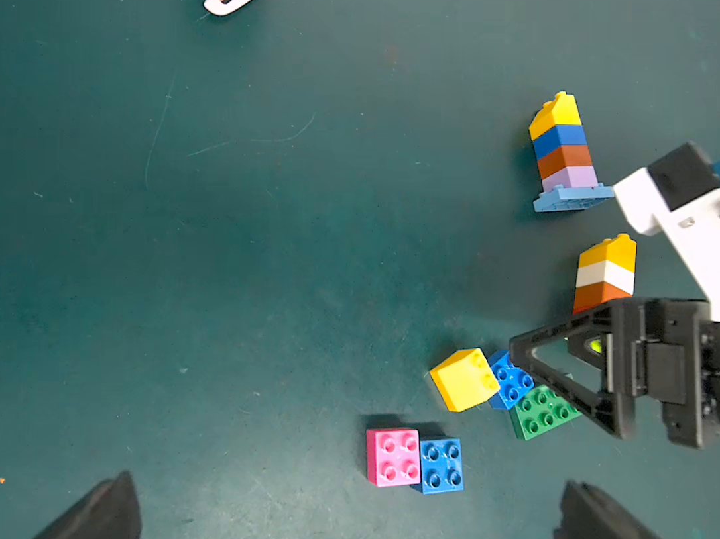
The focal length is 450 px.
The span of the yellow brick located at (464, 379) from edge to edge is 39 mm.
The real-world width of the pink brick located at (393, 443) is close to 36 mm.
